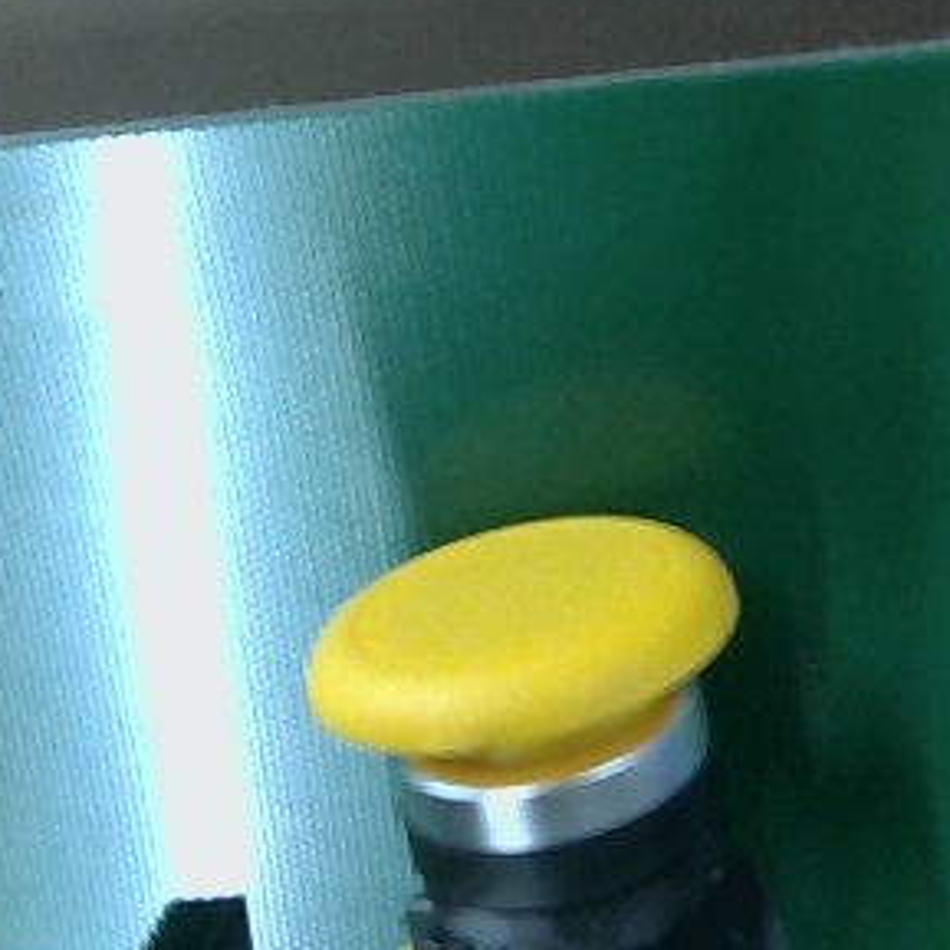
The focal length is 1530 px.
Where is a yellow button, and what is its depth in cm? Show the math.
Position in the image: (524, 645)
Opposite edges: (318, 715), (735, 585)
Size in pixels = √((735 − 318)² + (715 − 585)²) = 437 px
Actual size ≈ 3.9 cm
Depth = focal length × actual size / size in pixels = 1530 × 3.9 / 437 = 13.7 cm
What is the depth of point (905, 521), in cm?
15.3
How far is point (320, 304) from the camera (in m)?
0.154
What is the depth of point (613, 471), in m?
0.154
